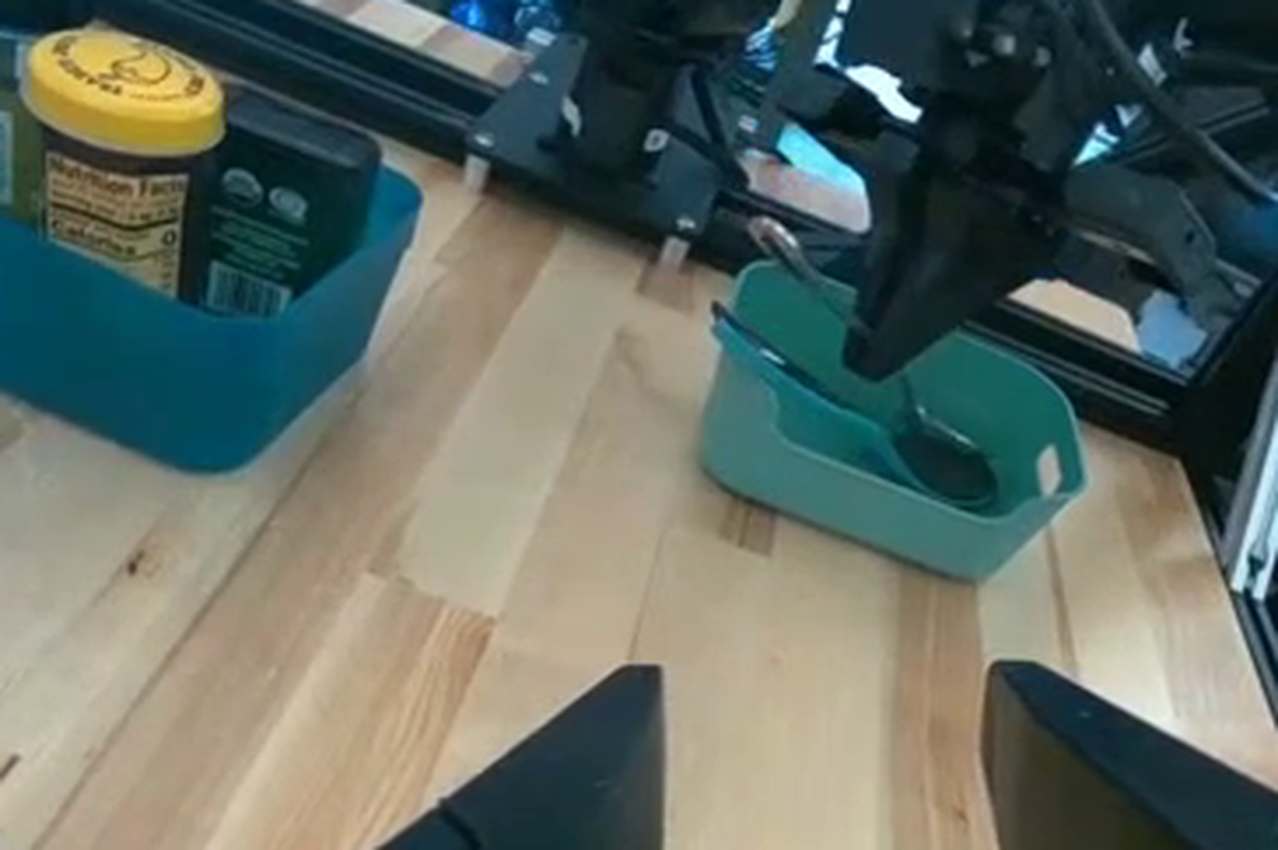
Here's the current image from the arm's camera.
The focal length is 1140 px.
Q: If you were moving the yellow-lidded jar instead, would you move it left or right, as the camera sees it, to put it dead centre?
A: right
Q: For the yellow-lidded jar to be deleted by the crop, which half of the frame should be trimmed off, right or left?
A: left
